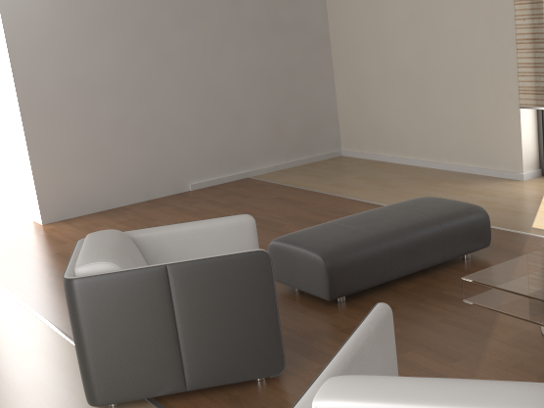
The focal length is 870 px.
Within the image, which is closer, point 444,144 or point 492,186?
point 492,186

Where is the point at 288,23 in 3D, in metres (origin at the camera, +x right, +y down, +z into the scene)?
(0.17, -1.88, 9.15)

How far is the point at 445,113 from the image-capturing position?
812 cm

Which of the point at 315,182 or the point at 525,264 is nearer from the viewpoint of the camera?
the point at 525,264

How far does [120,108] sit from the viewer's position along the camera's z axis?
327 inches

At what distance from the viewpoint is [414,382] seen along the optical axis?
2.25m

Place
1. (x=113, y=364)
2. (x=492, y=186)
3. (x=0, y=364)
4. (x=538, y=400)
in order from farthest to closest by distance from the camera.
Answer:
(x=492, y=186)
(x=0, y=364)
(x=113, y=364)
(x=538, y=400)

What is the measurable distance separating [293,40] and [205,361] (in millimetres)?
5823

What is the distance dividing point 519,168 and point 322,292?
3265mm

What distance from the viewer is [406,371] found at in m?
3.97

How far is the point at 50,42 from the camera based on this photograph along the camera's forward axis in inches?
311

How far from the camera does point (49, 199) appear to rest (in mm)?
8071

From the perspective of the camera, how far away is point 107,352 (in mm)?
3876

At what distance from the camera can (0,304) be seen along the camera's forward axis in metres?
5.82

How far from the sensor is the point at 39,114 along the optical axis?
26.0 feet

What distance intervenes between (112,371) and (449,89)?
5.07m

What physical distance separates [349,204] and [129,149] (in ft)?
7.63

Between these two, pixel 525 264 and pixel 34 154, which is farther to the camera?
pixel 34 154

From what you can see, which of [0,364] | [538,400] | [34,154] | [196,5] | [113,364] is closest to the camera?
[538,400]

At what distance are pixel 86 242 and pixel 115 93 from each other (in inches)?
167

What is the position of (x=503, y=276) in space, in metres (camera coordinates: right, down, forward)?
(1.13, 0.35, 4.18)

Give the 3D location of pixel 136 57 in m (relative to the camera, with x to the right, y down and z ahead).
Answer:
(-1.27, -1.38, 8.34)

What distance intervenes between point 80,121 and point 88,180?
55 centimetres
